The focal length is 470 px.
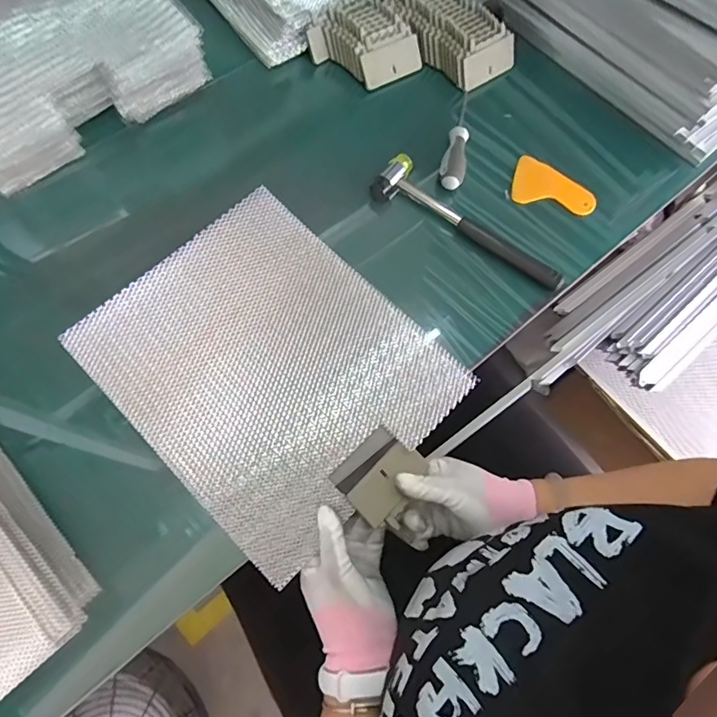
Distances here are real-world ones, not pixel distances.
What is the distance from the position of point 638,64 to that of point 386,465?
0.547 m

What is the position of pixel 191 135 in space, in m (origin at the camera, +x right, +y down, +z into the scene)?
(-0.230, -0.307, 0.654)

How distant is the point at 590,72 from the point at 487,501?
562mm

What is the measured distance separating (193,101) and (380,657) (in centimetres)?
66.9

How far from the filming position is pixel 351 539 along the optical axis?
0.466 meters

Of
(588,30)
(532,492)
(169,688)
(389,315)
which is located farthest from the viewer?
(169,688)

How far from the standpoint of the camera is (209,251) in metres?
0.520

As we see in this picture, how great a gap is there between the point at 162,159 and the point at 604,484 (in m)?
0.665

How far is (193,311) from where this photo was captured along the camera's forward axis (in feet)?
1.645

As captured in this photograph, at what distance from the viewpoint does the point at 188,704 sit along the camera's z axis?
0.897 metres

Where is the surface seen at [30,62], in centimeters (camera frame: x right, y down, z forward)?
(-33.8, -30.5, 48.8)

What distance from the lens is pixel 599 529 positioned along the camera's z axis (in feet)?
0.954

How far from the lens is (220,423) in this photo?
46.5 cm

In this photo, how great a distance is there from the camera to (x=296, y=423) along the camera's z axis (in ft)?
1.544

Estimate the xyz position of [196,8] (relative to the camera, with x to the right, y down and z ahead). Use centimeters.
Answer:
(-22.8, -49.3, 66.8)

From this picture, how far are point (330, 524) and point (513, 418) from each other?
372mm

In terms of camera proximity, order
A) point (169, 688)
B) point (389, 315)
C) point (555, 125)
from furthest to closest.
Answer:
1. point (169, 688)
2. point (555, 125)
3. point (389, 315)

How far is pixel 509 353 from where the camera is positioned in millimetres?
1260

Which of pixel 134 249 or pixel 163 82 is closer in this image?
pixel 163 82

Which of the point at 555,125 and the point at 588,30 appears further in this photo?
the point at 555,125

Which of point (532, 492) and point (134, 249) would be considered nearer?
point (532, 492)

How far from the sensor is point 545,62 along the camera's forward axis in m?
0.661

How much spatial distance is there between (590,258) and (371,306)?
0.517 metres
